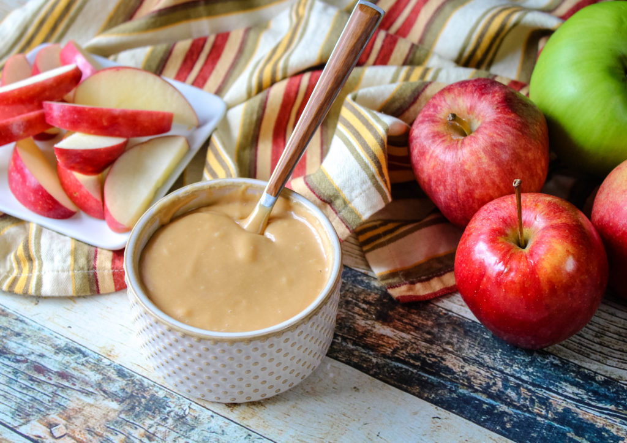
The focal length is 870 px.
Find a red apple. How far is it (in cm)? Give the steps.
Pixel: (531, 269)
Edges: (480, 208), (580, 329)
Apparent size = sqrt((580 - 480)^2 + (329 - 208)^2) = 157 px
Real size ≈ 7.1 cm
Depth = focal length * real size / apparent size = 870 * 7.1 / 157 = 39.3 cm
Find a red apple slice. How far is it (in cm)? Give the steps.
Pixel: (107, 119)
Edges: (46, 114), (171, 125)
Apparent size = sqrt((171 - 46)^2 + (125 - 114)^2) = 125 px
Real size ≈ 6.9 cm
Depth = focal length * real size / apparent size = 870 * 6.9 / 125 = 48.0 cm
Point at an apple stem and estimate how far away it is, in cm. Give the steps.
Pixel: (519, 212)
Edges: (517, 178), (523, 249)
Apparent size = sqrt((523 - 517)^2 + (249 - 178)^2) = 71 px
Real size ≈ 3.2 cm
Depth = focal length * real size / apparent size = 870 * 3.2 / 71 = 39.2 cm
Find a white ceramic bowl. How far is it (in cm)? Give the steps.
Pixel: (222, 349)
Edges: (131, 231), (299, 382)
Apparent size = sqrt((299 - 131)^2 + (382 - 231)^2) = 226 px
Real size ≈ 9.6 cm
Depth = focal length * real size / apparent size = 870 * 9.6 / 226 = 37.0 cm
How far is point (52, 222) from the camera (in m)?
0.46
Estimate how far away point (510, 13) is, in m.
0.53
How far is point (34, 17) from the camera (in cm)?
57.1
